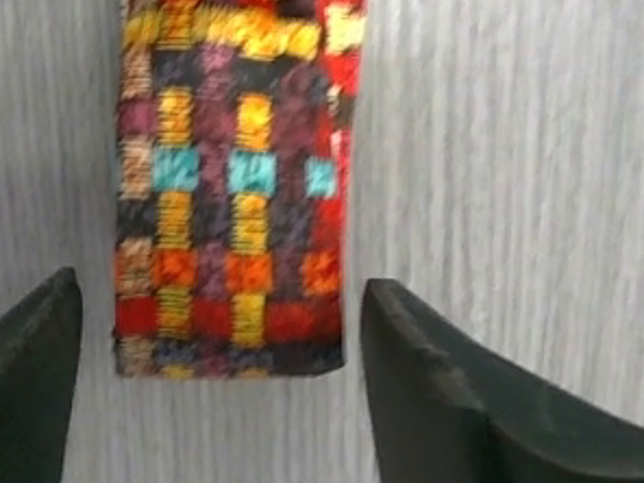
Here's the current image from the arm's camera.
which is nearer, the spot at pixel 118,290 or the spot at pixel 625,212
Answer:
The spot at pixel 118,290 is closer to the camera.
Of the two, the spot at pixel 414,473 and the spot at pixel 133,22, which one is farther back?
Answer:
It would be the spot at pixel 133,22.
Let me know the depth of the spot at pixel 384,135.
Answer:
It's roughly 16.7 cm from the lens.
